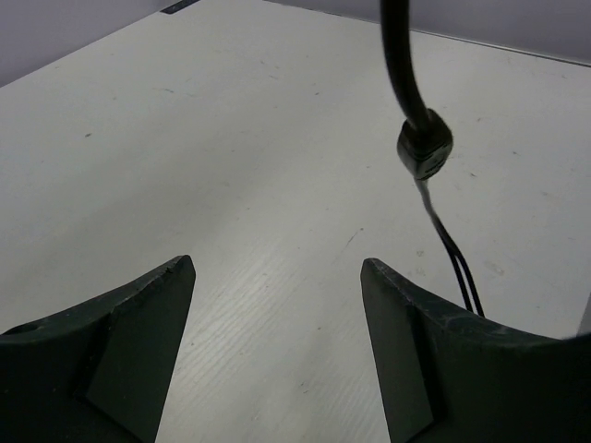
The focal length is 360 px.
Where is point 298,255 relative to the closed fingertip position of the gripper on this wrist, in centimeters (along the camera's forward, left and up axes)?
(13.3, -1.3, -0.7)

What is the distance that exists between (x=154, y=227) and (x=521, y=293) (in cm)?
28.7

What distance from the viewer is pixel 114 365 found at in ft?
0.28

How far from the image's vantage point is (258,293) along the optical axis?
0.27 m

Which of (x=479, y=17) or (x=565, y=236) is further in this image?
(x=479, y=17)

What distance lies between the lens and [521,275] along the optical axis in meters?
0.25

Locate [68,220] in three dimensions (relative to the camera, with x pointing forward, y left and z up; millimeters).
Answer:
(331, 202, 5)

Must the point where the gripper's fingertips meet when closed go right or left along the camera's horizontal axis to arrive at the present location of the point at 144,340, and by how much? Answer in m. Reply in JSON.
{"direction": "left", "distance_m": 0.036}

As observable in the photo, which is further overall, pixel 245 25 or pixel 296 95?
pixel 245 25

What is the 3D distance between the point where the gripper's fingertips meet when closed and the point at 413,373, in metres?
0.07

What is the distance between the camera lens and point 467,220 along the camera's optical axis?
0.29 meters

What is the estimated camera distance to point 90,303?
96 millimetres

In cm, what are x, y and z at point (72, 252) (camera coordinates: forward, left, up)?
(30.6, 18.4, -2.3)

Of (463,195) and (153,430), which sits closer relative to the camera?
(153,430)

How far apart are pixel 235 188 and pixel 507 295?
0.761 feet

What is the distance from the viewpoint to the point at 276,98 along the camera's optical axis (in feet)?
1.38

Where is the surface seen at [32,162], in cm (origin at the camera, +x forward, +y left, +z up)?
(39.1, 27.9, 6.8)

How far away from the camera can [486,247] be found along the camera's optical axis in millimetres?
269

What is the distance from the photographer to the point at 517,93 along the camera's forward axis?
38.1 centimetres

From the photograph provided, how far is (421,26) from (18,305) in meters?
0.61

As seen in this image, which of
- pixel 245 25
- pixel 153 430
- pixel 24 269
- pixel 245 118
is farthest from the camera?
pixel 245 25

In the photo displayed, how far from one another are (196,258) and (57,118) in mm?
304

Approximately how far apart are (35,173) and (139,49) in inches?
10.52

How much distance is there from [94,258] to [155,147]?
0.14m

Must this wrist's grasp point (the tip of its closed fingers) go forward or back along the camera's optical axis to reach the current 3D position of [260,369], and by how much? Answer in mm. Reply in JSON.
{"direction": "forward", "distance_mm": 81}

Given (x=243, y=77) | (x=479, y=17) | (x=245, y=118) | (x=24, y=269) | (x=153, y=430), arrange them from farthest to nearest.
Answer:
(x=479, y=17), (x=243, y=77), (x=245, y=118), (x=24, y=269), (x=153, y=430)

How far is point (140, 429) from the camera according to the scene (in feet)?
0.34
